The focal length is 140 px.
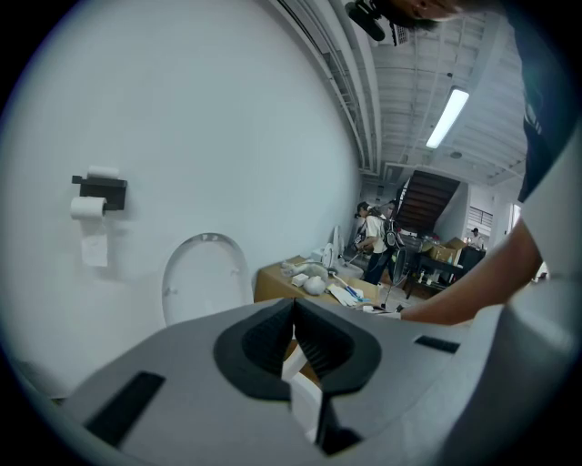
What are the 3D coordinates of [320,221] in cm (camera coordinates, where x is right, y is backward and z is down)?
(36.7, -166.2, -13.0)

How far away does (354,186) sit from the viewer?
113.86 inches

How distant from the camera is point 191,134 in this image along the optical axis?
0.394 meters

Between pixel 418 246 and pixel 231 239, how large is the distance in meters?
3.433

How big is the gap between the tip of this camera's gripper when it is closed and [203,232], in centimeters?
39.2

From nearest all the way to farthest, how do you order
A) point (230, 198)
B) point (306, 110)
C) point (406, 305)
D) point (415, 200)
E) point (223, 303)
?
point (223, 303) < point (230, 198) < point (306, 110) < point (406, 305) < point (415, 200)

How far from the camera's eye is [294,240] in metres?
1.240

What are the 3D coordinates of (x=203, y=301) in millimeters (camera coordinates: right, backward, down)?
(-310, -410, 247)

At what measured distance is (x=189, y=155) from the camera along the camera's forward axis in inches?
16.51

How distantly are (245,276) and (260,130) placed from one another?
75.4 centimetres

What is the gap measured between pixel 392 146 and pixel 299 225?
272.7 centimetres

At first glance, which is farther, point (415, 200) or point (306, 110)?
point (415, 200)

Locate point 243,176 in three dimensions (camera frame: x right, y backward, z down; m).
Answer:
(-0.242, -0.653, -0.287)

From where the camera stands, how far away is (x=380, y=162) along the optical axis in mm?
2476

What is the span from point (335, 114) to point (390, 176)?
9.208ft

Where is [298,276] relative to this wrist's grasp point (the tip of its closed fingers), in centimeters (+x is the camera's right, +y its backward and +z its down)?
(4.4, -75.4, 23.2)

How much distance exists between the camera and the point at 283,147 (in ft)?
2.724

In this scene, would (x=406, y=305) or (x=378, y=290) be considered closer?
(x=378, y=290)

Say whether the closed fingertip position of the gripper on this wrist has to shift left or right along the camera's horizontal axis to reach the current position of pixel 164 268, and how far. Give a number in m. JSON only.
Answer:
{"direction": "left", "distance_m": 0.339}

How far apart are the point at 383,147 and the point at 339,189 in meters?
1.602

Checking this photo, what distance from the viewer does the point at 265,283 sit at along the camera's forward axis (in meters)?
0.887

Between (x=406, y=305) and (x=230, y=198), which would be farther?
(x=406, y=305)

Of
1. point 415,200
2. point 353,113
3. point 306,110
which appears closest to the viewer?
point 306,110

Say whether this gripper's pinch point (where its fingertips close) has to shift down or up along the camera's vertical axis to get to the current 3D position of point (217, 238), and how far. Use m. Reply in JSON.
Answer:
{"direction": "up", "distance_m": 0.033}

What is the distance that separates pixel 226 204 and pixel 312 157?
3.006ft

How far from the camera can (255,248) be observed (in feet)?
2.833

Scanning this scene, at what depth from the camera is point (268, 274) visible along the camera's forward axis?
88.2 cm
